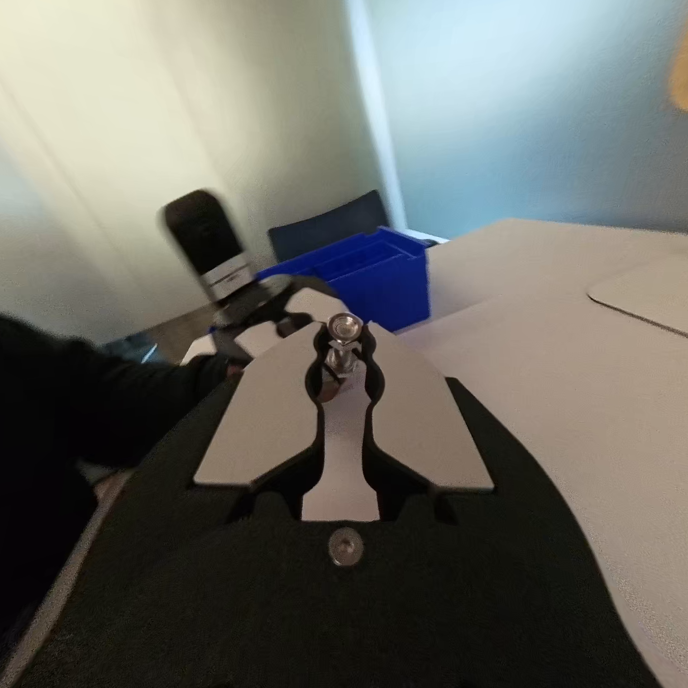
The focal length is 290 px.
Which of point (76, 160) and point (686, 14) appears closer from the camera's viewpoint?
point (686, 14)

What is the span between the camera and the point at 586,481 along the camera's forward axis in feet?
0.575

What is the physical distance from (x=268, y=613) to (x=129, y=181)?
4.670ft

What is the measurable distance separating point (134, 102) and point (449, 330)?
1305 mm

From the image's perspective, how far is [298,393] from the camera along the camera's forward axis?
0.276ft

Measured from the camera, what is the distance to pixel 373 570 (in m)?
0.046

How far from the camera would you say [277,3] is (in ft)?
3.102

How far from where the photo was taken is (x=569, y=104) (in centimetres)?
45.9

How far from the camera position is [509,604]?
4.2 centimetres

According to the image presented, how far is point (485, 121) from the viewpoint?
640 mm

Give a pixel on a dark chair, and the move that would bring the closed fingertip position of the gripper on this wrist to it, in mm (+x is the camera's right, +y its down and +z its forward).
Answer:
(327, 223), offset (-63, -459, 981)

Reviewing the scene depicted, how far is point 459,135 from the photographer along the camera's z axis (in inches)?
28.86

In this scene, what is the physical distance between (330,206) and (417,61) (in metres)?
0.563

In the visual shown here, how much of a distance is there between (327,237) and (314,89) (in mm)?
531

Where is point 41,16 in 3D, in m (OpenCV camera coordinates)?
(-0.883, -0.957, 0.843)

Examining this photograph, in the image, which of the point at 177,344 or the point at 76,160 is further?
the point at 177,344

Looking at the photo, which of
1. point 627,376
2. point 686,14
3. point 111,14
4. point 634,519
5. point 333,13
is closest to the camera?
point 634,519

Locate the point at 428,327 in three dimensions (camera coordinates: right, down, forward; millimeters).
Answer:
(110, -21, 375)

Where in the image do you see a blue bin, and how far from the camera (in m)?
(372, 279), 0.344 m
